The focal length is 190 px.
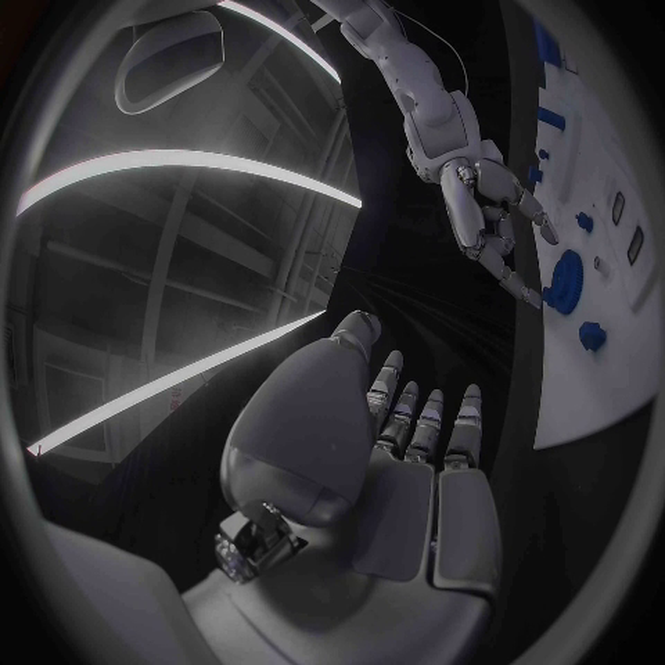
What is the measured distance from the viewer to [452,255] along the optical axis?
3.382ft

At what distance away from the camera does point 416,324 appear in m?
0.965

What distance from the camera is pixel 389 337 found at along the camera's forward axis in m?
0.968

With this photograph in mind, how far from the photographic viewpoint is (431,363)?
0.800 m

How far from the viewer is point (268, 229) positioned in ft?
7.793

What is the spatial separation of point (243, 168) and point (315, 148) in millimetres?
1889

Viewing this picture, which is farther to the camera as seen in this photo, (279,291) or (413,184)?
(279,291)

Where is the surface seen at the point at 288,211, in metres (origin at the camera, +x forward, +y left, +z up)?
(2.511, 0.680, 1.423)

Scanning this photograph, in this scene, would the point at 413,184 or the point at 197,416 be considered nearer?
the point at 197,416

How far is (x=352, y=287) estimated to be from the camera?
131.5cm

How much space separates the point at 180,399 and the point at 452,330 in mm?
2603

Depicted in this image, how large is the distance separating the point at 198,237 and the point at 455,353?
7.374ft

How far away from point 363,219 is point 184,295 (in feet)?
6.588

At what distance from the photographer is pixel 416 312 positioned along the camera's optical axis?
3.352 feet

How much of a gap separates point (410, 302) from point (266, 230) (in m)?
2.130

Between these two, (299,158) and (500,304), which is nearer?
(500,304)

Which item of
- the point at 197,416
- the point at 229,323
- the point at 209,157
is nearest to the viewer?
the point at 197,416

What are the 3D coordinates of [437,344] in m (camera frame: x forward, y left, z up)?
(0.854, -0.496, -0.043)

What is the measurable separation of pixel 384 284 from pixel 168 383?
5.373ft

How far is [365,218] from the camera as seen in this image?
5.155ft

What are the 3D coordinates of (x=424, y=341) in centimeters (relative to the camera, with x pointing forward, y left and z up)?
(88.5, -44.1, -3.2)

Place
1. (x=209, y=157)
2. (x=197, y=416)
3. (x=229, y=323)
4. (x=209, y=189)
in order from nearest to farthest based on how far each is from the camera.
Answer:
(x=197, y=416) → (x=209, y=157) → (x=209, y=189) → (x=229, y=323)

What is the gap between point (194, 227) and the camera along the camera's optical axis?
57.98 inches
